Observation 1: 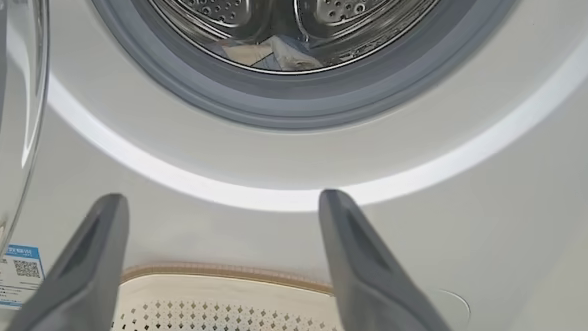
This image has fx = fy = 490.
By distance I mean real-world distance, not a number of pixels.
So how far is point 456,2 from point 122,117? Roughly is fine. It's about 27 cm.
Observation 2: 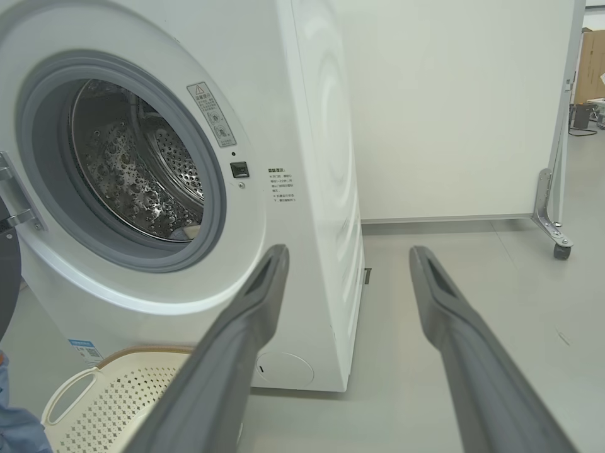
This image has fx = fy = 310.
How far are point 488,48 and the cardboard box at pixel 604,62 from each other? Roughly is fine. approx 221 cm
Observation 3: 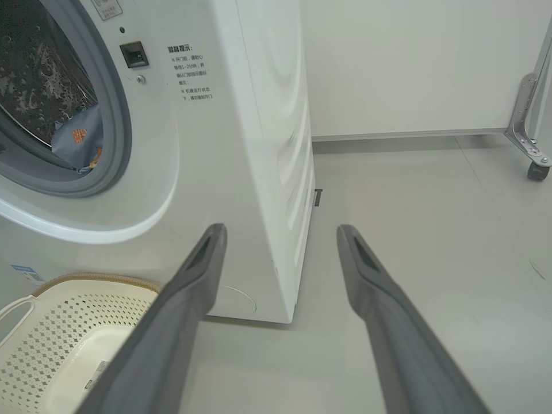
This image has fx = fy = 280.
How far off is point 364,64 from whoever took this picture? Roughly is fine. It's 77 cm away.
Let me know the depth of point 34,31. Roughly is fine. The camera is 46 cm from point 34,31.
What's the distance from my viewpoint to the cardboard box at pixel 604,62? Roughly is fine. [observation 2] The cardboard box at pixel 604,62 sits about 192 cm away.
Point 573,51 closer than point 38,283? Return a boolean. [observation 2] false
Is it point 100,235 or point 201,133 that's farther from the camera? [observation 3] That's point 100,235.
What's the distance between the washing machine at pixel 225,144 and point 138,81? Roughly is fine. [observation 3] Approximately 10 cm.
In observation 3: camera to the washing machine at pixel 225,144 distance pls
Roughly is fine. That's 28 cm.
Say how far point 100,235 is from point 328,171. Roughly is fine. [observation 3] Estimated: 68 cm.
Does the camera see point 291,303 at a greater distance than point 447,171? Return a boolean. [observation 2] false
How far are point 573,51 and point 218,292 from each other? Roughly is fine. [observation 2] They're about 102 cm apart.
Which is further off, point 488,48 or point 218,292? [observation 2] Point 488,48 lies farther out.
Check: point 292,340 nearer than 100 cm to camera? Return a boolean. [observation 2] true
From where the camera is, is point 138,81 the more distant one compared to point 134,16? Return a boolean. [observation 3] true
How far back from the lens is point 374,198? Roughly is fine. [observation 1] Roughly 45 cm from the viewpoint.
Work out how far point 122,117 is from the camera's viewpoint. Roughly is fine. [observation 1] Approximately 39 cm.
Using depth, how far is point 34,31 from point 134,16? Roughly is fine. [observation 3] About 41 cm, straight-line.
